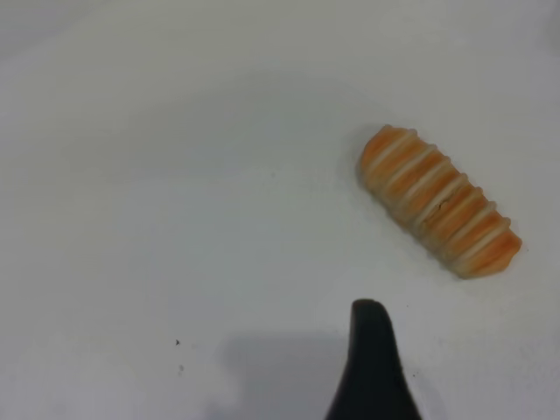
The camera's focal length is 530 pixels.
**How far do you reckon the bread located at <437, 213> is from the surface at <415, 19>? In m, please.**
Close to 0.209 m.

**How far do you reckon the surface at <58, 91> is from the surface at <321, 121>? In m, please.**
Close to 0.249 m.

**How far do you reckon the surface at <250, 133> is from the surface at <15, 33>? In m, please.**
Close to 0.255 m.

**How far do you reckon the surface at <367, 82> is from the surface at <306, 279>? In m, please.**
Close to 0.194 m.

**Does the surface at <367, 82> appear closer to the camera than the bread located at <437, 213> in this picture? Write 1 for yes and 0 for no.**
0

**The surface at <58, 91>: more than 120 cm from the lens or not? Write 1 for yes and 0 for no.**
0

